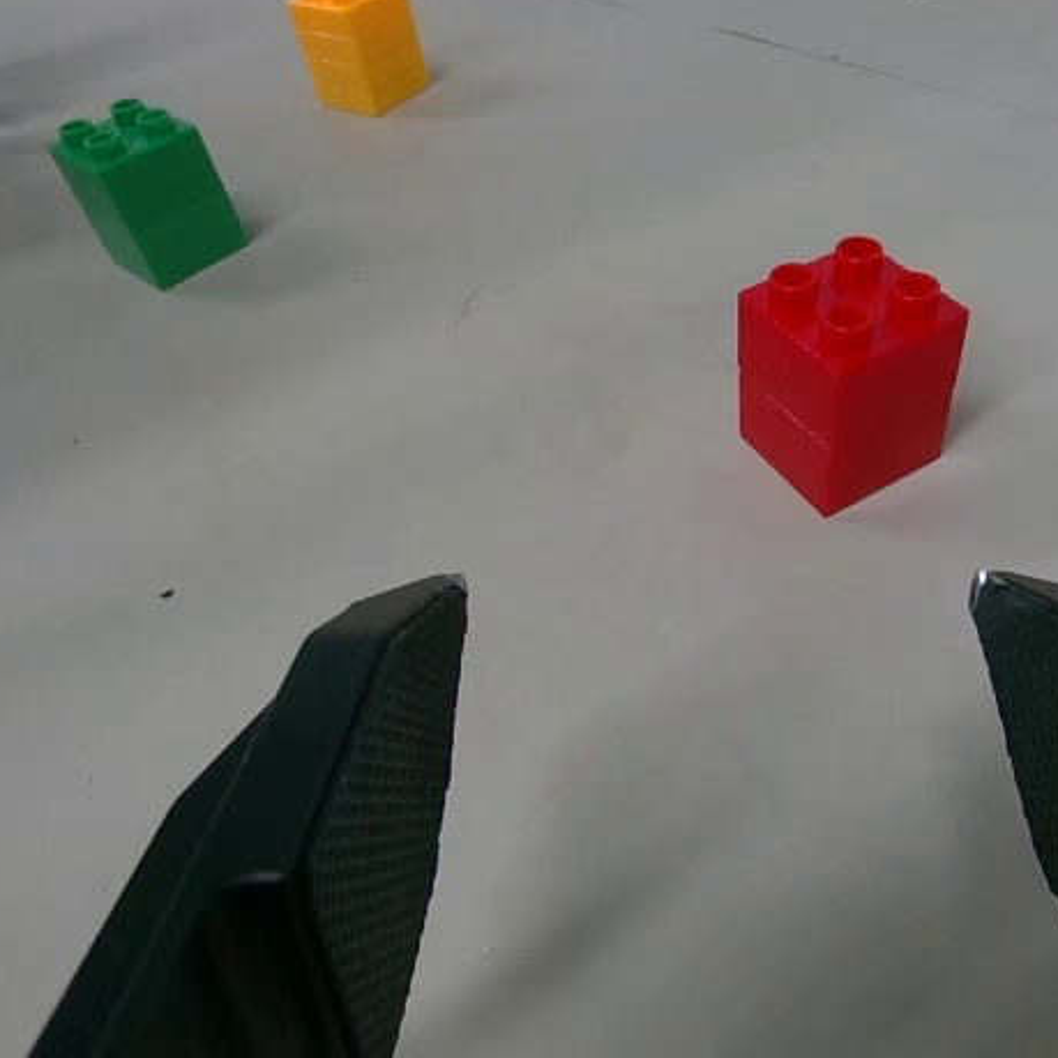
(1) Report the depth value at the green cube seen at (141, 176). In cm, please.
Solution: 24.7
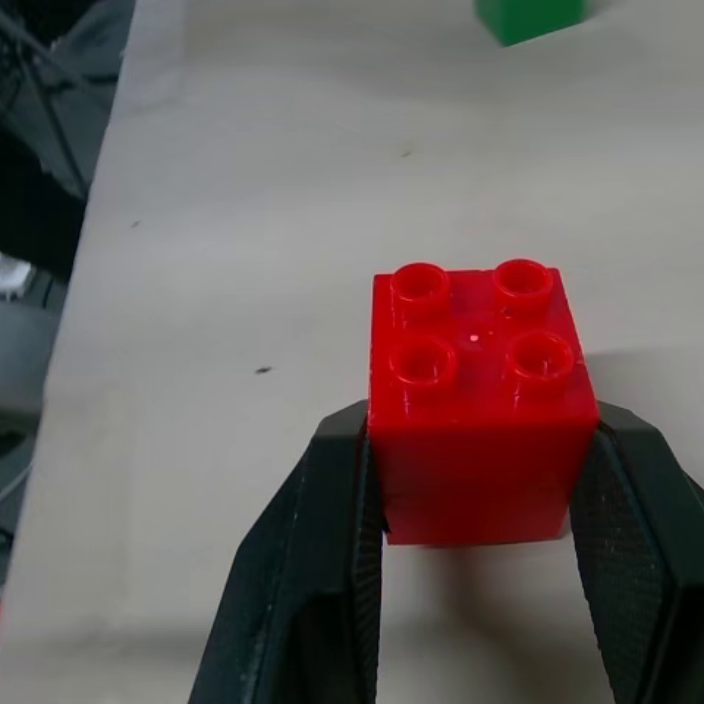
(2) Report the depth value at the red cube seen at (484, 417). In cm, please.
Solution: 7.5
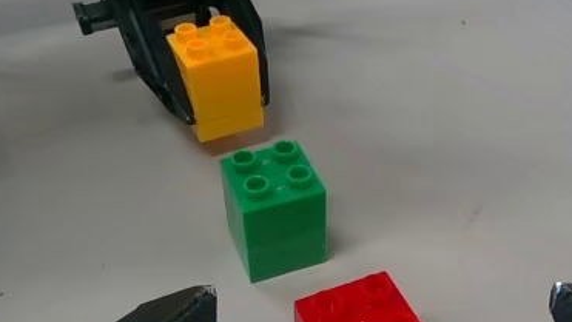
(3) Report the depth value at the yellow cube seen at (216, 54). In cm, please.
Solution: 25.1
